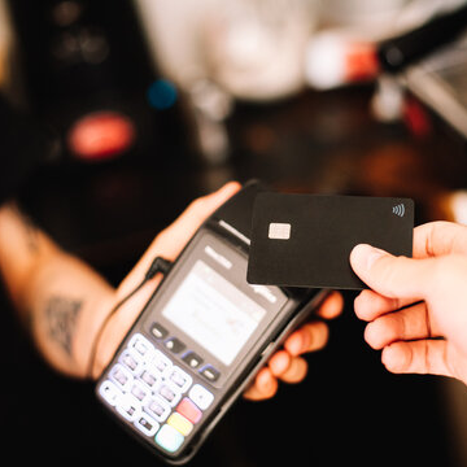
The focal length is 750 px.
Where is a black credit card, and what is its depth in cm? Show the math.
Location: (322, 236)
Endpoints: (251, 249), (413, 221)
Span in pixels = sqrt((413 - 251)**2 + (249 - 221)**2) = 164 px
Physical span ~ 8.4 cm
Depth = focal length * physical span / span in pixels = 750 * 8.4 / 164 = 38.4 cm
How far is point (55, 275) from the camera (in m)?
0.519
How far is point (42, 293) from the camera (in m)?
0.516
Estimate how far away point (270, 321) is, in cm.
40.4
